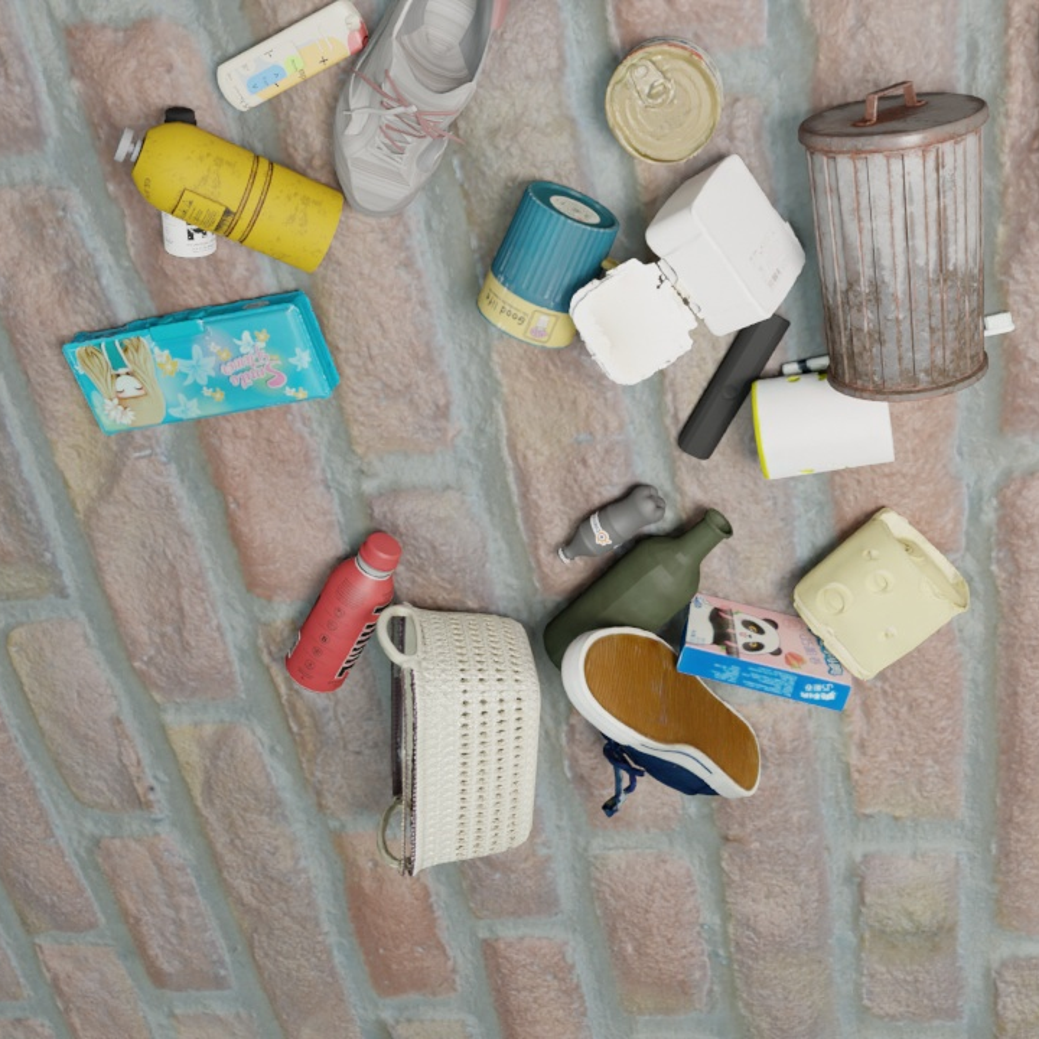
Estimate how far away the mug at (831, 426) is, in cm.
108.0
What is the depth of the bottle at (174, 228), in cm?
106.5
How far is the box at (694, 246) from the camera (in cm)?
99.5
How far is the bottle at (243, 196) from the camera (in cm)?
102.0
